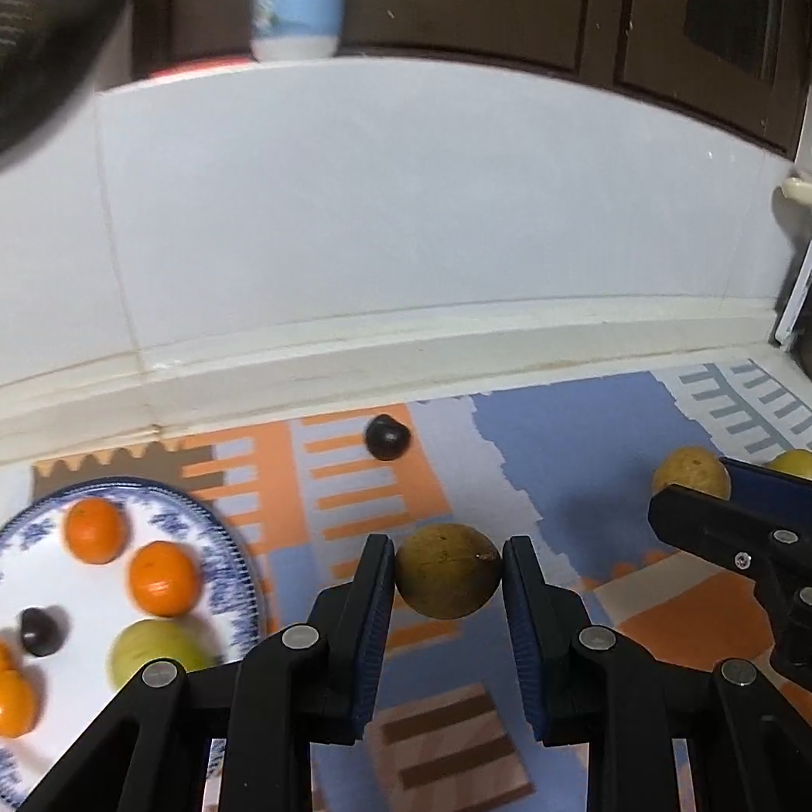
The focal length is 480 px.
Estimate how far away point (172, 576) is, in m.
0.19
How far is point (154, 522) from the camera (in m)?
0.24
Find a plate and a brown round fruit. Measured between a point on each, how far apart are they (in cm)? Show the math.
Plate: pixel (94, 617), depth ≈ 18.8 cm
Brown round fruit: pixel (446, 564), depth ≈ 11.0 cm
Gap in the image plane ≈ 20.1 cm
Depth gap = 18.8 − 11.0 = 7.8 cm
Total distance = √(gap in the image plane² + depth gap²) = √(20.1² + 7.8²) = 21.6 cm
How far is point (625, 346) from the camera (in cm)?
43.6
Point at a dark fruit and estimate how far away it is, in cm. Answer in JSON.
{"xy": [386, 438], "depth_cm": 29.8}
